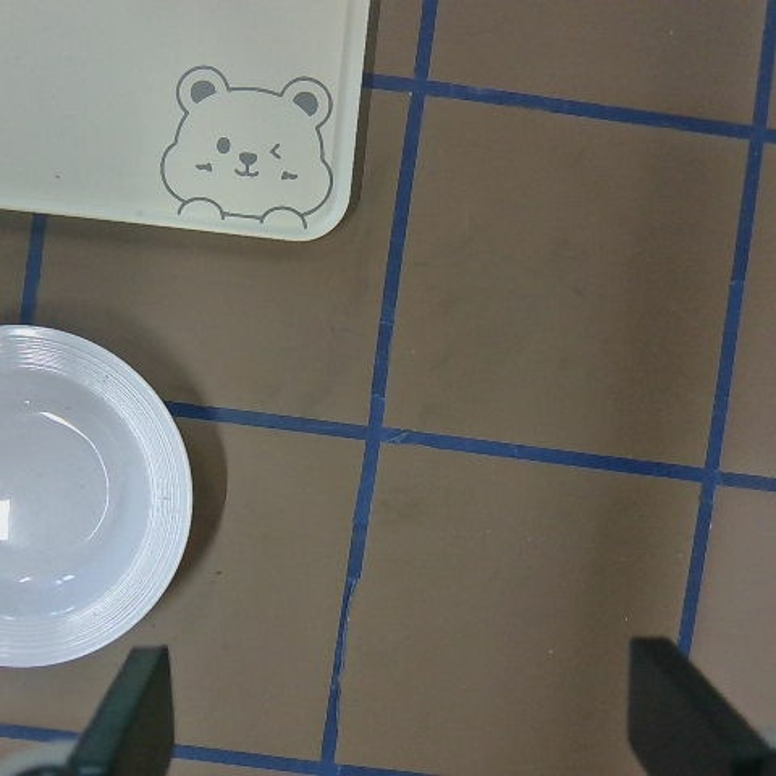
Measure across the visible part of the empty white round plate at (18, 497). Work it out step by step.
True size ≈ 22.2 cm
Edges: (19, 325), (19, 666)
Size in pixels = 666 - 325 = 341 px
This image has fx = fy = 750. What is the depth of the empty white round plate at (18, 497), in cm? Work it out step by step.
Distance = focal length · true size / size in pixels = 750 · 22.2 / 341 = 48.8 cm
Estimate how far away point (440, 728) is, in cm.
52.4
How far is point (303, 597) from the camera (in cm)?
51.9
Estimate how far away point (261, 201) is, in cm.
50.6
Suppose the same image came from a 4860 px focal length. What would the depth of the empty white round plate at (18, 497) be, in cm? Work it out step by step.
Distance = focal length · true size / size in pixels = 4860 · 22.2 / 341 = 316.4 cm
